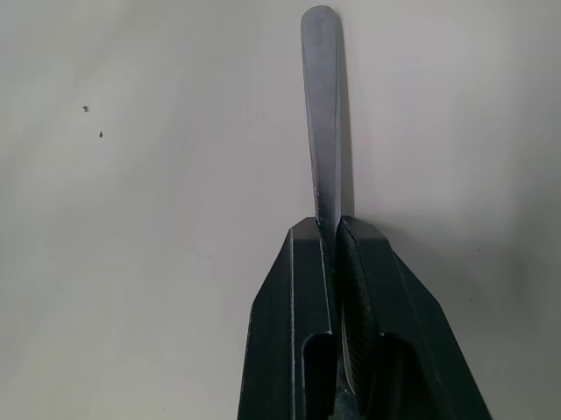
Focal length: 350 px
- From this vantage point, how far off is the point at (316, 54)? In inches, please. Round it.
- 4 inches
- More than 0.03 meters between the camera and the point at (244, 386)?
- Yes
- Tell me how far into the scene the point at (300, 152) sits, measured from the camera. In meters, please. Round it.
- 0.10 meters
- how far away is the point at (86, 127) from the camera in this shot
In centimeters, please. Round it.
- 13 centimeters
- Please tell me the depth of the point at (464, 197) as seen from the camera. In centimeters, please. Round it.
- 10 centimeters
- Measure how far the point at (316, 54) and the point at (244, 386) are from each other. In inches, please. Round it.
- 4 inches
